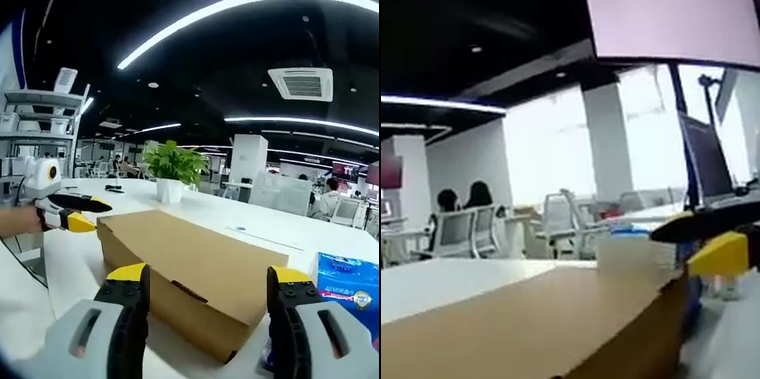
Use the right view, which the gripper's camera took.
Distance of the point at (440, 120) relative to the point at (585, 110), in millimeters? roughly 2278 millimeters
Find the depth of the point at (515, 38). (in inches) Maybe 154.9 inches.
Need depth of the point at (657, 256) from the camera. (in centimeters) Estimated at 37.2 centimeters.
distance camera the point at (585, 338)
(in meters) Depth: 0.188 meters.
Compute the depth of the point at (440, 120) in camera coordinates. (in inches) It's roughly 213.4 inches from the lens.
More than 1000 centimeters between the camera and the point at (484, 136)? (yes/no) no
